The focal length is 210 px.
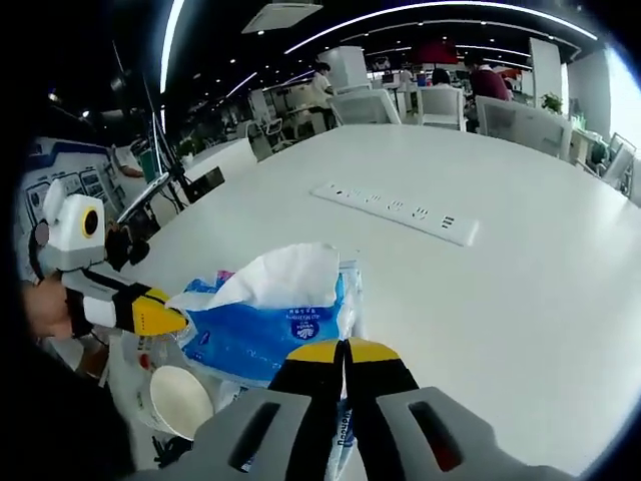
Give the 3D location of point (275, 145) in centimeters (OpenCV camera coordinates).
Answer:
(-136.2, -220.2, 417.6)

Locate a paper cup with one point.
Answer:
(181, 401)

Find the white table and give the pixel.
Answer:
(521, 291)

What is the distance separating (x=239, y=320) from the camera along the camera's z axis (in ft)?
0.444

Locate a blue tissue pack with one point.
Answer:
[262, 336]

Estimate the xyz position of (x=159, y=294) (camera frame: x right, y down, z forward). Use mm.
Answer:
(-176, 48, 150)

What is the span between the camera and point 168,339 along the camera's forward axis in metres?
0.211

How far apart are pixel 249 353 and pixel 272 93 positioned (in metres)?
5.658

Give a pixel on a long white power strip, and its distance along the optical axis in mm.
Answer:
(396,208), 317 mm

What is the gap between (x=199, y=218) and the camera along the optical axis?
0.490 meters

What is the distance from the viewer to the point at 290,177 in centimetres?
52.2

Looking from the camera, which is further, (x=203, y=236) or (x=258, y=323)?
(x=203, y=236)

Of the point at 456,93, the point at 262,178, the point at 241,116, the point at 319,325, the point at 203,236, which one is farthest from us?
the point at 241,116

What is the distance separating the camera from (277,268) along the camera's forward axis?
14.3cm

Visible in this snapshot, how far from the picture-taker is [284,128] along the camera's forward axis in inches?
161.28

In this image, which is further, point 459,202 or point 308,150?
point 308,150

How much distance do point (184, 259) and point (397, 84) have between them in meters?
3.798

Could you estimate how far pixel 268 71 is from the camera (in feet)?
13.034

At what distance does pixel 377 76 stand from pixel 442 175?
3894 mm

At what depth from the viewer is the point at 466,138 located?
1.817 feet

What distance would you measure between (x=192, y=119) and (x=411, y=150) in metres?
5.281
